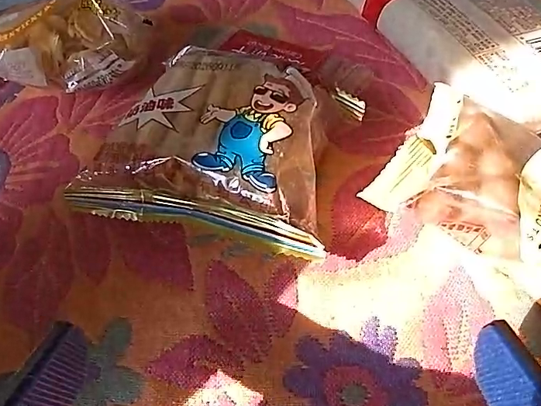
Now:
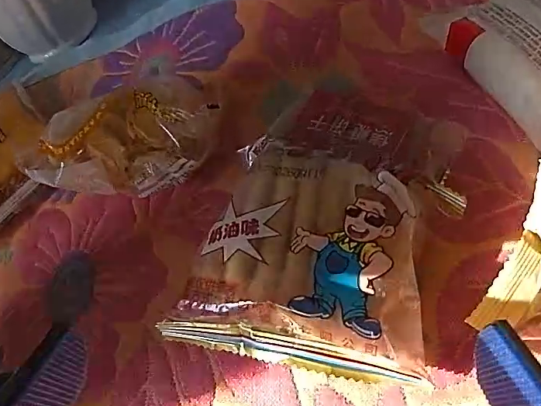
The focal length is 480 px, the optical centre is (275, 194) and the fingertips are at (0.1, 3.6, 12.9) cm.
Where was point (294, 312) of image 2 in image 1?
[197, 167]
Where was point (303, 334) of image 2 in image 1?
[202, 192]
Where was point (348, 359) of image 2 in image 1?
[242, 223]
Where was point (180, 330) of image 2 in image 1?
[83, 196]
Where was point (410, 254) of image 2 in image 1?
[309, 131]
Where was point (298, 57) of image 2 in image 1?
[228, 7]
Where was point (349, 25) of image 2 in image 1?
out of view
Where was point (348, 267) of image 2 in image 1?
[251, 133]
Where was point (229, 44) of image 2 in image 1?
out of view
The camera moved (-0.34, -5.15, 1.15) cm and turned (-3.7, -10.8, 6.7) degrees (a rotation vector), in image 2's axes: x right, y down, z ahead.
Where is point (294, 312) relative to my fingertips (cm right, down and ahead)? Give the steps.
Match in image 1: (197, 167)
Lens distortion: small
Without the rotation = (197, 167) rotated by (3.7, 10.8, -6.7) degrees = (283, 140)
Shift in y = 140 - 312 = -172 px
Pixels from centre = 140 - 194 = -54 px
Depth = (focal length · move down - pixels from centre · move ahead) / shift = (480 · (-5.15) - (-54) · 1.15) / (-172) = (-2472 - (-62.1)) / (-172) = -2409.9 / (-172) = 14.0 cm
Right of the camera = (x - centre x) · depth / focal length = (294 - 275) · 14.0 / 480 = 0.6 cm
Down from the camera = (y - centre y) · depth / focal length = (312 - 194) · 14.0 / 480 = 3.4 cm
From the fingertips = (right, down, depth) - fingertips = (0.6, 3.4, 14.0) - (0.1, 3.6, 12.9) = (0.5, -0.2, 1.1) cm
Between the fingers? maybe
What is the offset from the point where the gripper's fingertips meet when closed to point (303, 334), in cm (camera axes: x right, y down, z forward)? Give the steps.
Match in image 1: (202, 192)
Lens distortion: small
Without the rotation = (202, 192) rotated by (3.7, 10.8, -6.7) degrees = (291, 164)
Shift in y = 164 - 334 = -170 px
Pixels from centre = 164 - 194 = -30 px
Depth = (focal length · move down - pixels from centre · move ahead) / shift = (480 · (-5.15) - (-30) · 1.15) / (-170) = (-2472 - (-34.5)) / (-170) = -2437.5 / (-170) = 14.3 cm
Right of the camera = (x - centre x) · depth / focal length = (303 - 275) · 14.3 / 480 = 0.8 cm
Down from the camera = (y - centre y) · depth / focal length = (334 - 194) · 14.3 / 480 = 4.2 cm
From the fingertips = (right, down, depth) - fingertips = (0.8, 4.2, 14.3) - (0.1, 3.6, 12.9) = (0.7, 0.6, 1.4) cm
Between the fingers? maybe
